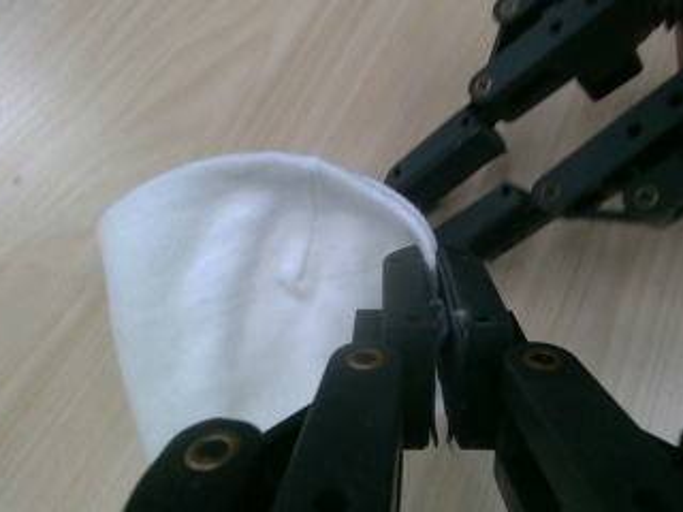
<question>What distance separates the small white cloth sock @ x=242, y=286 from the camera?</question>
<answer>12.6 cm</answer>
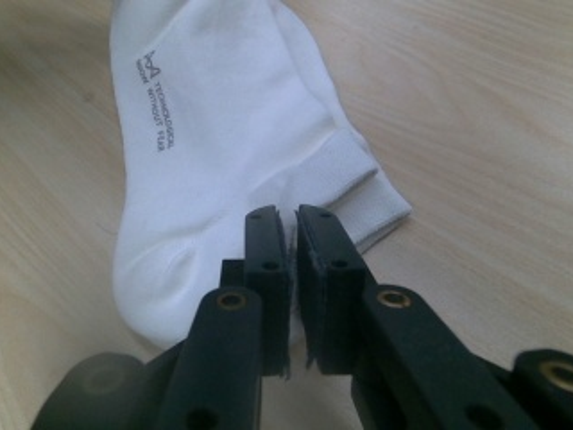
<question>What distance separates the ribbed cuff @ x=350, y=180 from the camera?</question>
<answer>11.8 cm</answer>
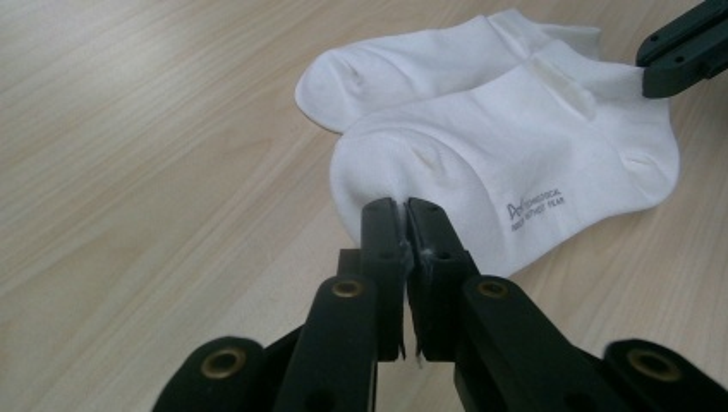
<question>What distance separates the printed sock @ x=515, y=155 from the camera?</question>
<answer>15.9 cm</answer>
